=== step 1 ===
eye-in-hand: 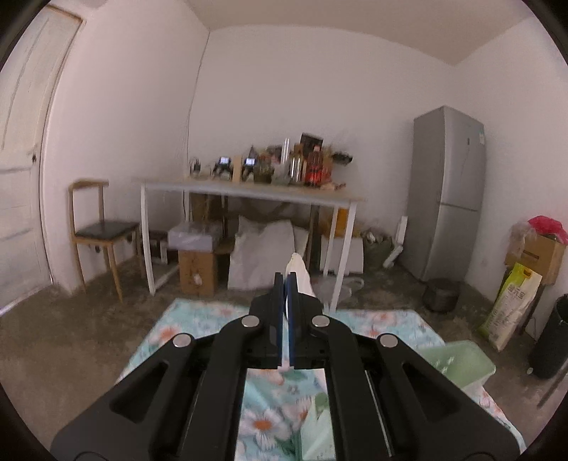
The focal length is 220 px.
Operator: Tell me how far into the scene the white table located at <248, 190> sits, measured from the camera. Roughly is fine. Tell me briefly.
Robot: 1.0 m, roughly.
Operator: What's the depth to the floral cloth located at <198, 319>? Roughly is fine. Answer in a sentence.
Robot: The floral cloth located at <198, 319> sits about 0.4 m away.
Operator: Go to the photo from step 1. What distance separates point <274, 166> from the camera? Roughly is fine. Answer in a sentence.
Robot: It's about 1.3 m away.
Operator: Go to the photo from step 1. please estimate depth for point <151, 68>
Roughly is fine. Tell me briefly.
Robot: Roughly 1.3 m from the viewpoint.
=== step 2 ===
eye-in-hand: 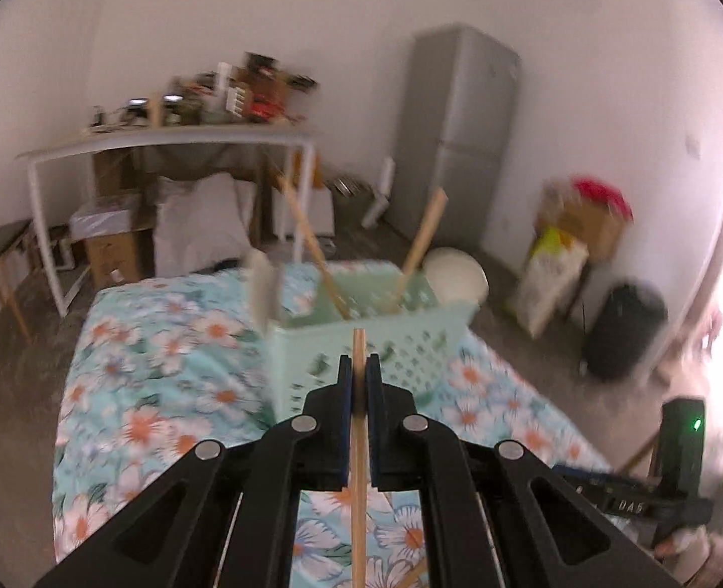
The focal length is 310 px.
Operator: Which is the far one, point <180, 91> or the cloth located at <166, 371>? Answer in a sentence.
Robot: Point <180, 91> is further.
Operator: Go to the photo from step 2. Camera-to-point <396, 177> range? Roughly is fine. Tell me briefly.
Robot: Maybe 2.2 m.
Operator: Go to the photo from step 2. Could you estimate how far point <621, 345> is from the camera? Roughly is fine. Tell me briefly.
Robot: Close to 1.0 m.
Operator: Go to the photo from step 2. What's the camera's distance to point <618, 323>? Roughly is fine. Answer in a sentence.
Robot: It's roughly 1.0 m from the lens.
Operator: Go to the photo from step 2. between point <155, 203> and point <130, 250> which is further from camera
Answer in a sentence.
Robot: I think point <155, 203>.
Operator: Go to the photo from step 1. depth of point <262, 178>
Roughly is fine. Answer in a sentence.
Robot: I'd estimate 1.2 m.
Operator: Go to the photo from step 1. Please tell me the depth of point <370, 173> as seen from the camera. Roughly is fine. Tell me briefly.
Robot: Roughly 2.1 m from the viewpoint.
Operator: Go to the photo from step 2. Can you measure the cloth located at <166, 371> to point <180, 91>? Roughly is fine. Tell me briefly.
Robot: Estimated: 1.8 m.
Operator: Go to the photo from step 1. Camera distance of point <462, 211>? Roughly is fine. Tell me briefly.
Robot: About 1.5 m.
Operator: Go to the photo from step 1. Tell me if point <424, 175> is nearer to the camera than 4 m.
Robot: yes
